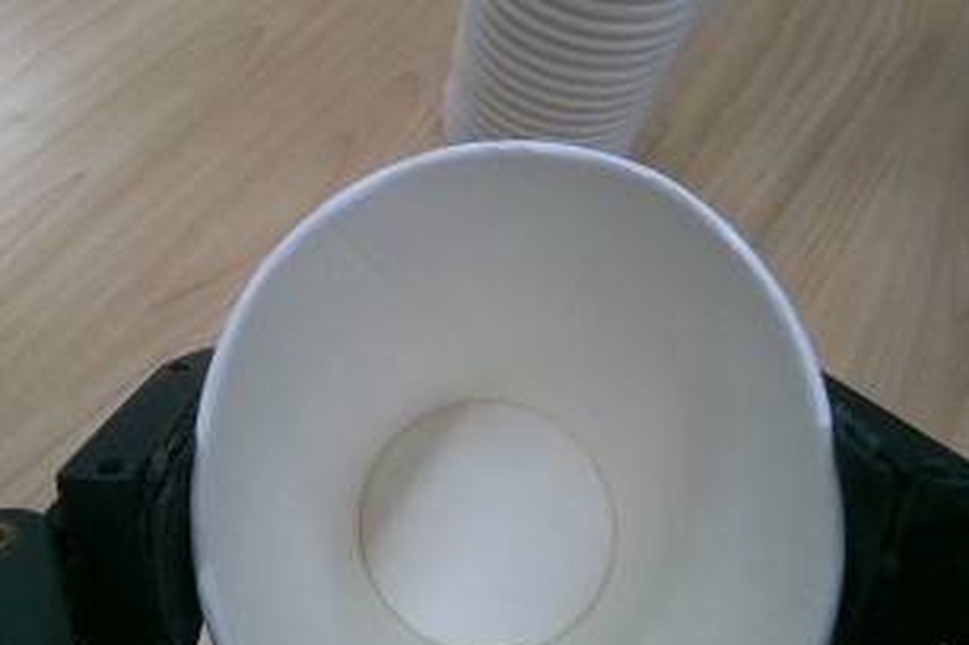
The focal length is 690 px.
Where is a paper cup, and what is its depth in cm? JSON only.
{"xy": [519, 560], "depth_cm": 12.0}
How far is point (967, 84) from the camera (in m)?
0.305
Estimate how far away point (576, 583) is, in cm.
11.6
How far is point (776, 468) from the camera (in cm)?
8.0
